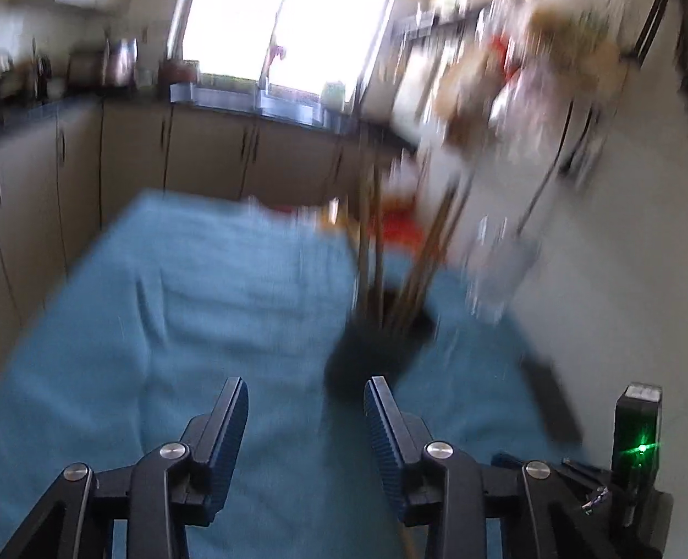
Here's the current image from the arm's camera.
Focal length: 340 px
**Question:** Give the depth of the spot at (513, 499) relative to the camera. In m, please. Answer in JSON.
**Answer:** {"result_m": 0.063}

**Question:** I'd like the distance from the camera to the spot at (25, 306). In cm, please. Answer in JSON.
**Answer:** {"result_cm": 81.5}

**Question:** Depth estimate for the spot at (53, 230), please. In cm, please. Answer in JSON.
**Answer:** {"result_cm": 95.5}

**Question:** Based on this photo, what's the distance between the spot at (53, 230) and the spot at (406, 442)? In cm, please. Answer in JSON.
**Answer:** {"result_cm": 146.4}

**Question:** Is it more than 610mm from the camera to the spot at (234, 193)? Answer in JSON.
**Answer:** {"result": true}

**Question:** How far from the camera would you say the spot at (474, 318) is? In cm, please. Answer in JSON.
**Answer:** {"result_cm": 54.6}

